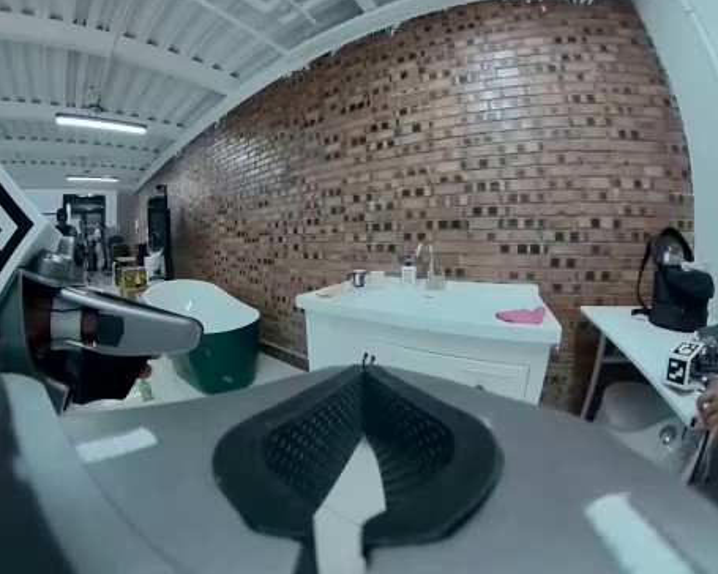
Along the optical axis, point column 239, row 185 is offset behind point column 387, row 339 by 1.06 m.
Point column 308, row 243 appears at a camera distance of 1.64 m.
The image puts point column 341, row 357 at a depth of 1.06 m.
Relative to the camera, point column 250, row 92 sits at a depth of 1.74 m.
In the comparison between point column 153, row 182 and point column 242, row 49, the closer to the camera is point column 242, row 49.
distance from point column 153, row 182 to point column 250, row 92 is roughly 3.41 m
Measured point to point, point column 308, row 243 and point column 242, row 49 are 2.08 m apart.
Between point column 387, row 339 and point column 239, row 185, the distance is 1.99 m.
